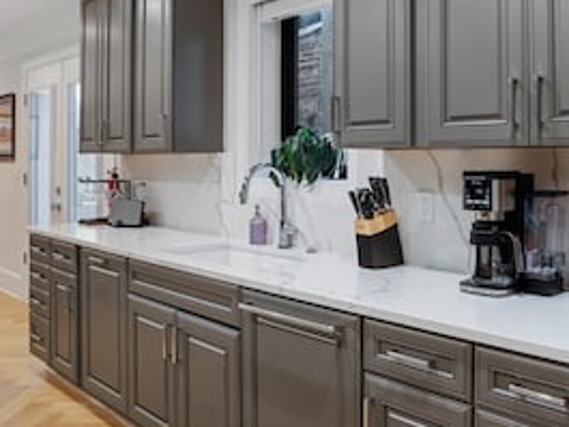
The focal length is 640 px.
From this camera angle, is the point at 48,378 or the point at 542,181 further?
the point at 48,378

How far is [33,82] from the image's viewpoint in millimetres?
6145

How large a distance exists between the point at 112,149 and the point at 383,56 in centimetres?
232

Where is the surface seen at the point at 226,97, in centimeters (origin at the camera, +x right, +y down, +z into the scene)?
(-31, -66, 368)

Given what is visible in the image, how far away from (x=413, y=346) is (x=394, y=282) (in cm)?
52

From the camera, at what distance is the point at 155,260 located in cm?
292

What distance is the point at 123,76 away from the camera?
13.0ft

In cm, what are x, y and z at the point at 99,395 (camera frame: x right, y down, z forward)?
(-91, 92, 349)

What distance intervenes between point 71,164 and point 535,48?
14.9 feet

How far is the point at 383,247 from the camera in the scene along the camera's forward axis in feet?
8.41

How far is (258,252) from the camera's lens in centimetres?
322

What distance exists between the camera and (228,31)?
12.0ft

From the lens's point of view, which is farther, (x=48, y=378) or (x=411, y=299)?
(x=48, y=378)

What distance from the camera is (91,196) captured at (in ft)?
17.5

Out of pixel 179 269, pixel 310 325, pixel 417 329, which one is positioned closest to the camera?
pixel 417 329

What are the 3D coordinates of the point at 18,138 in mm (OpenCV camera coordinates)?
(-2469, -729, 6438)

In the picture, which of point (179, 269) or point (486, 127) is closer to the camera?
point (486, 127)

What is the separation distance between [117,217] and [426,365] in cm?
303

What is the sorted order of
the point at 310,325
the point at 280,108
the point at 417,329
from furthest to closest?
1. the point at 280,108
2. the point at 310,325
3. the point at 417,329

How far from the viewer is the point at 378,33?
228 cm

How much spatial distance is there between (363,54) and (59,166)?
403 cm

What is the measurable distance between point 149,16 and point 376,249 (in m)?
2.05

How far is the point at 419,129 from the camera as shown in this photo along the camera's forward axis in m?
2.17
